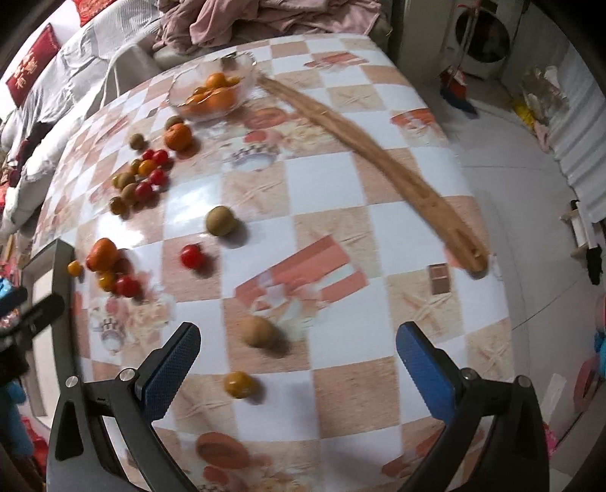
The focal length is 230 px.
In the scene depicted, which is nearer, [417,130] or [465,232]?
[465,232]

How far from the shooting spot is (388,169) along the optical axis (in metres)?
0.187

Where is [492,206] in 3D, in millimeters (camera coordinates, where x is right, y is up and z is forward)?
(857, 227, 735)

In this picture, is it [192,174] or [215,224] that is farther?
[192,174]

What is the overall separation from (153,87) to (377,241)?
1.653 feet

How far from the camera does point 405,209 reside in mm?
187

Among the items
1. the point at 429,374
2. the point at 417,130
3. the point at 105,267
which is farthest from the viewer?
the point at 417,130

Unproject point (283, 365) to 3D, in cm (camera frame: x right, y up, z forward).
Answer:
(-1.1, -8.1, 16.3)

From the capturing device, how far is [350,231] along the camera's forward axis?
0.613ft

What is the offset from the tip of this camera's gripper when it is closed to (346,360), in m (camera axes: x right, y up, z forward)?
(0.036, -0.040, 0.030)

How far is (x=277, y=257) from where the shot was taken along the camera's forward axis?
187 millimetres

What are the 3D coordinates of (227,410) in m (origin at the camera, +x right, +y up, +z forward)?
(-0.058, -0.125, 0.155)

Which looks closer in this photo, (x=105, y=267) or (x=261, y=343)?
(x=261, y=343)

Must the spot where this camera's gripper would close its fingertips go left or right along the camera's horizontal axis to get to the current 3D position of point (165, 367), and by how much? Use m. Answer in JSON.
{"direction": "left", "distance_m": 0.052}

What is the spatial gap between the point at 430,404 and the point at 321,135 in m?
0.241

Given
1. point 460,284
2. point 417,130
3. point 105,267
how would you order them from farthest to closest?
point 417,130
point 105,267
point 460,284

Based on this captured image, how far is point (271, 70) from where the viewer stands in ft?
0.891

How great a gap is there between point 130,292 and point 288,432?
0.190 metres

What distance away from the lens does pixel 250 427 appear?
0.149 m

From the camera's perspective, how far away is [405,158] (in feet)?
0.659

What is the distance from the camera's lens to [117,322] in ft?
0.607

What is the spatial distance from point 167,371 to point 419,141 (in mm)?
283

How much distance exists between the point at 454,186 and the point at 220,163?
0.795ft

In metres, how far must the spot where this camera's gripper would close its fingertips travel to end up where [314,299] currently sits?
0.047

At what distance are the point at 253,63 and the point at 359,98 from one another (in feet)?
0.455

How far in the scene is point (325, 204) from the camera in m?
0.196

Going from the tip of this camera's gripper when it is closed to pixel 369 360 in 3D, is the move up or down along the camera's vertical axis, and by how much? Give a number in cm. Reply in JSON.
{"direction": "down", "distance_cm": 4.0}
